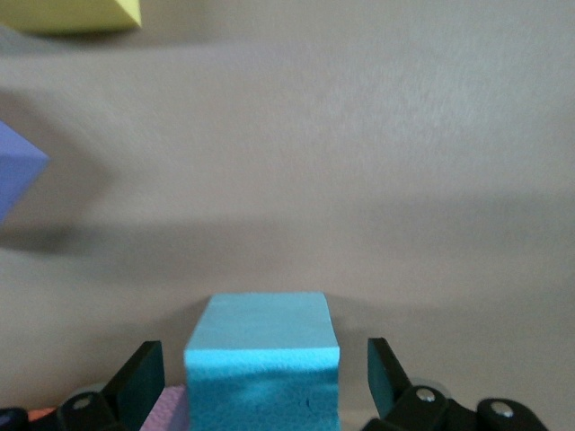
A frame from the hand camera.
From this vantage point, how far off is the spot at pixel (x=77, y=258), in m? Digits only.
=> 0.181
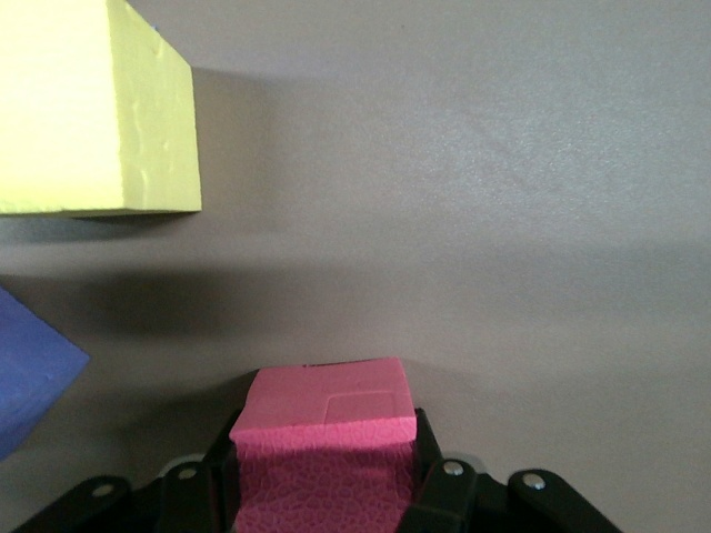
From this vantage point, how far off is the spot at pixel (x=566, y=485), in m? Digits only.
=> 0.104
